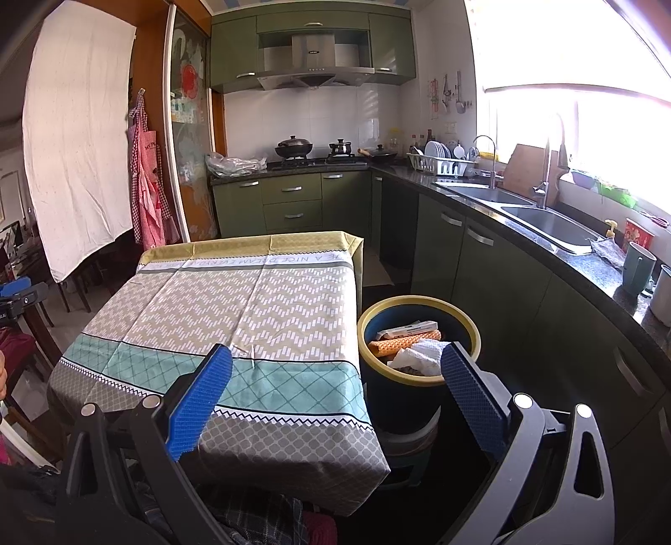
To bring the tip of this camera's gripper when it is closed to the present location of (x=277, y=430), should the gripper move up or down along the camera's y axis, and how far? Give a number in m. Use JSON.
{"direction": "down", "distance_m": 0.134}

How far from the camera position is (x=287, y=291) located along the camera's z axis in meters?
0.493

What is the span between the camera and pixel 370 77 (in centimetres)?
176.1

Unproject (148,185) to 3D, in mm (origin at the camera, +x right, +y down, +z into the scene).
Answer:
(-1095, -538, 1178)

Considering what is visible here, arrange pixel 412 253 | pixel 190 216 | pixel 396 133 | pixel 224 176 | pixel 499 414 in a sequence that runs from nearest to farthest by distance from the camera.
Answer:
pixel 499 414
pixel 412 253
pixel 190 216
pixel 224 176
pixel 396 133

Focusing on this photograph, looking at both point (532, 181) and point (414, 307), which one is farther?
point (532, 181)

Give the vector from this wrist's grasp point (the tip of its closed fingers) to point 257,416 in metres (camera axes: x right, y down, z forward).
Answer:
(-0.089, 0.127, 0.132)

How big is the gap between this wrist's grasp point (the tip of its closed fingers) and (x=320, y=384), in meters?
0.198

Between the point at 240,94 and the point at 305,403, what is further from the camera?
the point at 240,94

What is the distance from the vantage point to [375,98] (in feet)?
6.651

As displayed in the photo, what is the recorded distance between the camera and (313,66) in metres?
1.586

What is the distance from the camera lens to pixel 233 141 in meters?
2.103

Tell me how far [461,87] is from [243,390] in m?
1.993

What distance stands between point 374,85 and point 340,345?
253.4 cm

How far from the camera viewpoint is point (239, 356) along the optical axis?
0.345 meters

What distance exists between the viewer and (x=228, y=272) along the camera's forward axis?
22.57 inches

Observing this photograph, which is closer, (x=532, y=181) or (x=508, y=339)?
(x=508, y=339)

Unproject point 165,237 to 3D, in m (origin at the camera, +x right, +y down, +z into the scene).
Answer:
(-1.078, -0.255, 1.403)

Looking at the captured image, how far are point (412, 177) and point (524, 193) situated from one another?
0.596 metres

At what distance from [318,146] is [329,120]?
285 mm

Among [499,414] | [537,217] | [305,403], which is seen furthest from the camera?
[537,217]

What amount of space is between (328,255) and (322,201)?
1474 millimetres

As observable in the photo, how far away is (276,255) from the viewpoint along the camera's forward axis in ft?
2.102

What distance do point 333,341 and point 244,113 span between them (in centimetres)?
244.2

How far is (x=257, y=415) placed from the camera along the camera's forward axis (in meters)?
0.262

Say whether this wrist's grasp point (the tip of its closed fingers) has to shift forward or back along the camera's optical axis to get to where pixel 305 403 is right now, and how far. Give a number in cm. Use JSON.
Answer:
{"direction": "forward", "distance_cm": 15.1}

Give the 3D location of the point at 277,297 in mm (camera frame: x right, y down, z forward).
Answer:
(-104, 39, 478)
